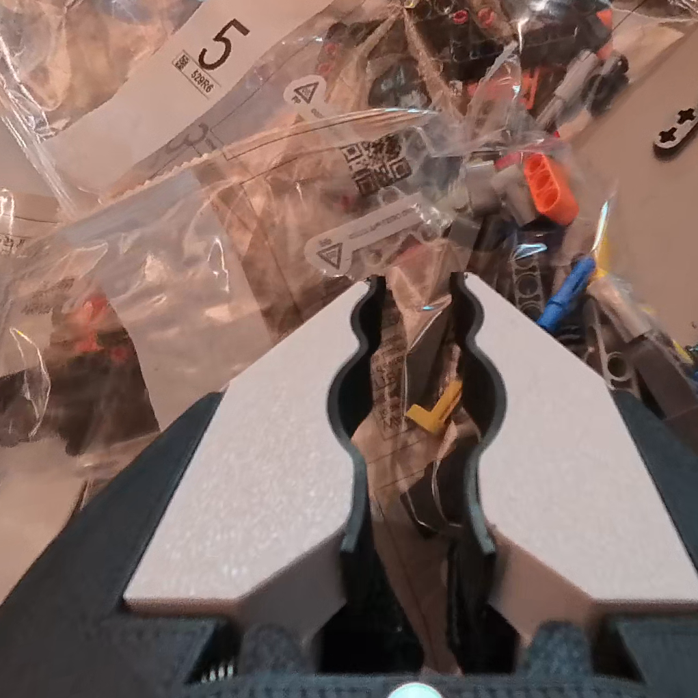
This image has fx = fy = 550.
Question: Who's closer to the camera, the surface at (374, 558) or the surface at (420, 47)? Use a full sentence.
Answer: From the camera's viewpoint, the closer of the surface at (374, 558) and the surface at (420, 47) is the surface at (374, 558).

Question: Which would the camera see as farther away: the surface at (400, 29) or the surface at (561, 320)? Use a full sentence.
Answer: Of the two, the surface at (400, 29) and the surface at (561, 320), the farther is the surface at (400, 29).

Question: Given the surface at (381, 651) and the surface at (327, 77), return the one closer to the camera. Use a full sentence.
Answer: Out of the surface at (381, 651) and the surface at (327, 77), closest to the camera is the surface at (381, 651).

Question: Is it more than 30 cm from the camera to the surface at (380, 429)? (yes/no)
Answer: No

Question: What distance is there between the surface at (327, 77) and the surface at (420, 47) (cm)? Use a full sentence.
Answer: The real-world distance between the surface at (327, 77) and the surface at (420, 47) is approximately 3.1 cm.

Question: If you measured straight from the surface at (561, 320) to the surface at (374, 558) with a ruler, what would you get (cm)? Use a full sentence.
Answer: The segment joining the surface at (561, 320) and the surface at (374, 558) has a length of 7.8 cm.

